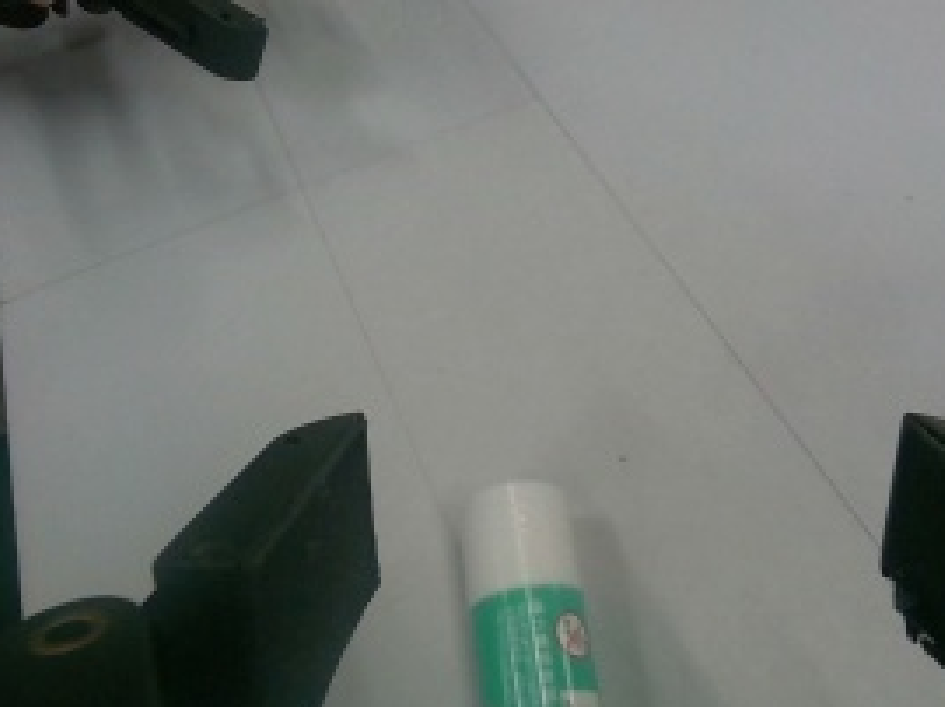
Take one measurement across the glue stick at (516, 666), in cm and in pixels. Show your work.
True span ≈ 2.3 cm
Endpoints: (476, 671), (591, 657)
Span in the image = √((591 − 476)² + (671 − 657)²) = 116 px
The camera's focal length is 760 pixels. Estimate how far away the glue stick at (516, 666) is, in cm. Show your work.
Distance from the camera = focal length × true span ÷ span in the image = 760 × 2.3 ÷ 116 = 15.1 cm
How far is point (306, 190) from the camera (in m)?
0.264
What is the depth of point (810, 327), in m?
0.217
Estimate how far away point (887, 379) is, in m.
0.206
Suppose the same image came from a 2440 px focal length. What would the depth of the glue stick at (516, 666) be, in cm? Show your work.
Distance from the camera = focal length × true span ÷ span in the image = 2440 × 2.3 ÷ 116 = 48.4 cm
